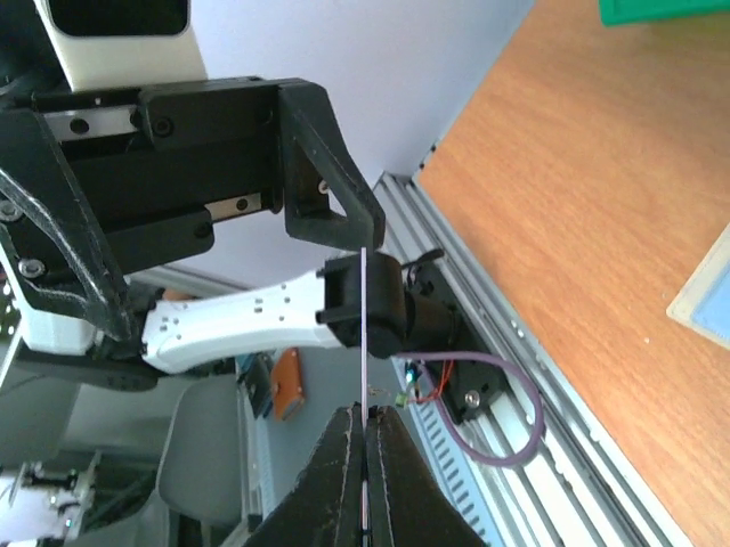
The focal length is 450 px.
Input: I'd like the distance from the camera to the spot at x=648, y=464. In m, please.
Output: The camera sees the spot at x=648, y=464 at a depth of 0.294 metres.
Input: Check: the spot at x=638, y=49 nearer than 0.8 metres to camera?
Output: Yes.
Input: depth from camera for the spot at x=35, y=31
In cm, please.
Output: The range from the camera to the spot at x=35, y=31 is 18.0 centimetres.
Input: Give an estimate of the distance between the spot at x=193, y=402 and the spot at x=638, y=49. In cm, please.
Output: The spot at x=193, y=402 and the spot at x=638, y=49 are 90.8 centimetres apart.
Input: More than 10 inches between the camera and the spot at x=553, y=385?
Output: Yes.
